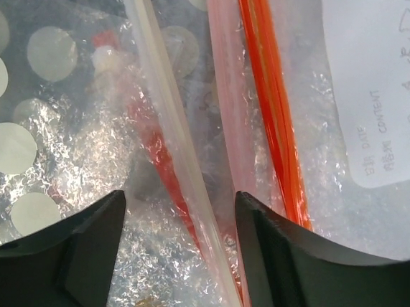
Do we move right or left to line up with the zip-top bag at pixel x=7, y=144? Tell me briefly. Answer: Should be left.
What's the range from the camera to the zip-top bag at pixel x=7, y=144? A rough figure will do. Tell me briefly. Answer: About 16 cm.
